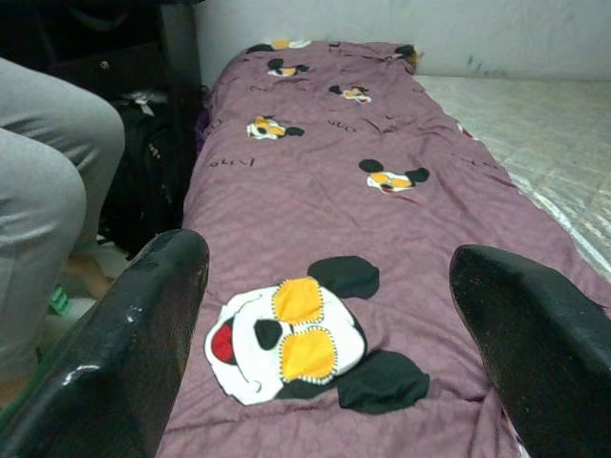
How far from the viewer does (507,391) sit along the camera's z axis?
78 mm

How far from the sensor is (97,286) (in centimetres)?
100.3

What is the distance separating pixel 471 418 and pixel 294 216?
40.0cm

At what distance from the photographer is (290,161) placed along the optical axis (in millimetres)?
822

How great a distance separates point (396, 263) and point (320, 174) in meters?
0.286

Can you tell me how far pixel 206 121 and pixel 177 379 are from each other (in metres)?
1.336

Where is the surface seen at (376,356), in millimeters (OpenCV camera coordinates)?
(79, 146, 441)

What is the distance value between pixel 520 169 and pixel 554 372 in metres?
0.935

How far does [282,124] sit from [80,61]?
1.849 ft

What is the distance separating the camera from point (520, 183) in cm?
82.2

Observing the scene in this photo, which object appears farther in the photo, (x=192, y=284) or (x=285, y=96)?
(x=285, y=96)

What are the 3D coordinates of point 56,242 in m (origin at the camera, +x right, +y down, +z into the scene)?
(-0.371, 0.023, 0.576)

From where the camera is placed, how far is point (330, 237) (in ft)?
2.052

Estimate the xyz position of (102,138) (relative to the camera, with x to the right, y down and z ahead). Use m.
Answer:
(-0.386, -0.167, 0.733)

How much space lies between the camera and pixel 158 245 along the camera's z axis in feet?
0.285

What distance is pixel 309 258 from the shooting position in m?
0.585

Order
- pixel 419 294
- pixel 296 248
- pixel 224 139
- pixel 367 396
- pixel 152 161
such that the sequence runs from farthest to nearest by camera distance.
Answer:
pixel 152 161
pixel 224 139
pixel 296 248
pixel 419 294
pixel 367 396

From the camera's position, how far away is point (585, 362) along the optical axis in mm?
57

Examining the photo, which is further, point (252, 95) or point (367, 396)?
point (252, 95)

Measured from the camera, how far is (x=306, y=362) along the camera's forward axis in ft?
1.409

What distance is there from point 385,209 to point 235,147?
378mm

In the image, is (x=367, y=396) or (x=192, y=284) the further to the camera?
(x=367, y=396)

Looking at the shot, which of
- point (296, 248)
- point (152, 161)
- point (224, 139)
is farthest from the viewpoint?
point (152, 161)
